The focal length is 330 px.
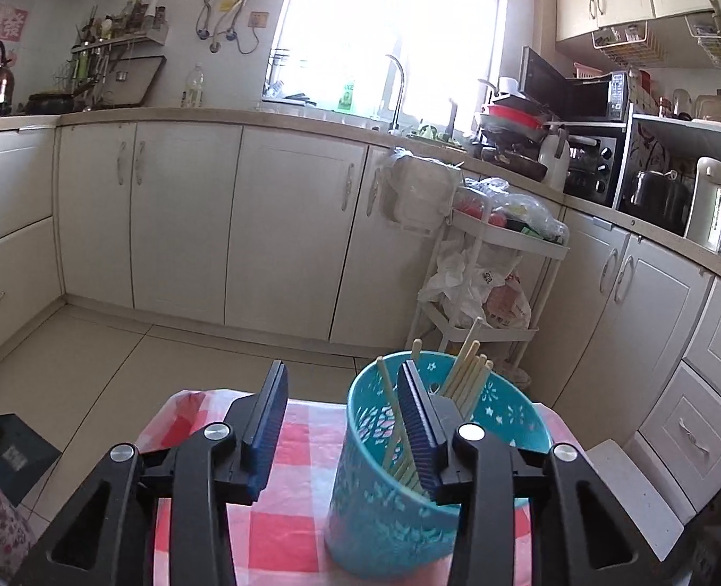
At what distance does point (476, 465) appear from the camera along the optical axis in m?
0.065

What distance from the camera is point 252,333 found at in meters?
1.113

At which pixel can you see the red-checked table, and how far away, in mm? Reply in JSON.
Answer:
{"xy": [279, 536], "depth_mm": 209}

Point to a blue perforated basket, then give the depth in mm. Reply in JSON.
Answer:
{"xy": [396, 504], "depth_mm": 125}

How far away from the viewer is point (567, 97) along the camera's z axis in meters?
1.175

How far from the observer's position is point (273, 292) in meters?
1.049

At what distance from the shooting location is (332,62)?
4.129 ft

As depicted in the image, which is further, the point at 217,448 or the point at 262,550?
the point at 262,550

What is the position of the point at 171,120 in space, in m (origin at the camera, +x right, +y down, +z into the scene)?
(-0.563, -0.522, 0.768)

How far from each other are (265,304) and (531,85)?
56.45 inches

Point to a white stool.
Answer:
[630, 478]

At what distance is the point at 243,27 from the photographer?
3.463 ft

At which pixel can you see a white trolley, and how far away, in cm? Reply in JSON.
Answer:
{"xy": [502, 235], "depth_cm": 74.7}

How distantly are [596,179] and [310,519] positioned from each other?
4.576ft

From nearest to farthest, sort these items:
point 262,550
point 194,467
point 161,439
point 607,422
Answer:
point 194,467 → point 262,550 → point 161,439 → point 607,422

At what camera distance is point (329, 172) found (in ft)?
2.977

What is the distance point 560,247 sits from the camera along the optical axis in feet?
2.671

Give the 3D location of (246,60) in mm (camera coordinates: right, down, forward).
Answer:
(-496, -1049, 1137)

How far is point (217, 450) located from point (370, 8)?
1.806 m

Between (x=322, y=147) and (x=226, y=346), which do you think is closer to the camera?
(x=322, y=147)

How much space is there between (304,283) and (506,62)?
1497 mm
